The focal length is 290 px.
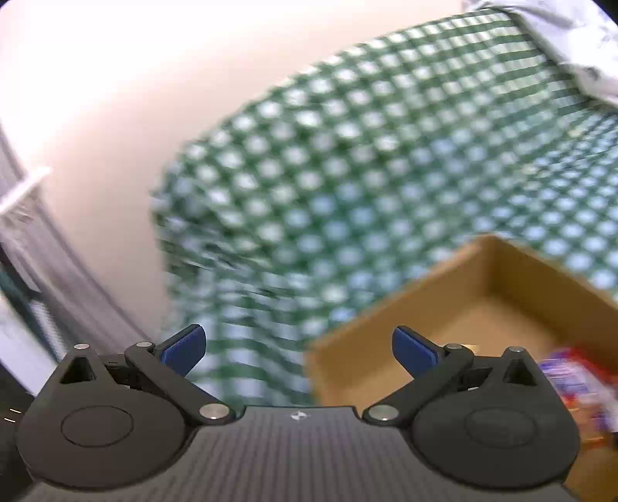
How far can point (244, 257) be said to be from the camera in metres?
0.590

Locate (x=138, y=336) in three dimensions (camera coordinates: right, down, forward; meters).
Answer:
(-0.528, 0.252, 0.806)

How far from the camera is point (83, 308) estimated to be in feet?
2.051

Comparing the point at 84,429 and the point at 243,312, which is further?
the point at 243,312

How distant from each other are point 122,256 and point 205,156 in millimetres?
465

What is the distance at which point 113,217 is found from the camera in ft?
2.372

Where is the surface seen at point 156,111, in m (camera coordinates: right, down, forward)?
(-0.384, -0.392, 0.622)

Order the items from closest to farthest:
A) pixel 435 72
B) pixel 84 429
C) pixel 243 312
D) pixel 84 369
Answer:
pixel 84 429, pixel 84 369, pixel 243 312, pixel 435 72

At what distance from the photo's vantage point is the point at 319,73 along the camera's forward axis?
532 millimetres

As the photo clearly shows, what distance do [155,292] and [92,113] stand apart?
0.600 meters

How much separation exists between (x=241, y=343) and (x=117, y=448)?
14.92 inches

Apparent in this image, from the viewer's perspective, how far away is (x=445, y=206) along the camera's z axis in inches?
20.52

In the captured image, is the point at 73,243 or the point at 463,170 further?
the point at 73,243

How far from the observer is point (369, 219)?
22.86 inches

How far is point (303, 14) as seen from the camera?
55.9 cm

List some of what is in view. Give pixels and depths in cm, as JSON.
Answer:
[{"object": "box", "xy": [425, 309], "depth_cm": 35.2}, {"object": "green check cloth", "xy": [348, 155], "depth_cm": 56.1}]

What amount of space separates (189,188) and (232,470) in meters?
0.599

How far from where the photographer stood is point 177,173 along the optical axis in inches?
22.35
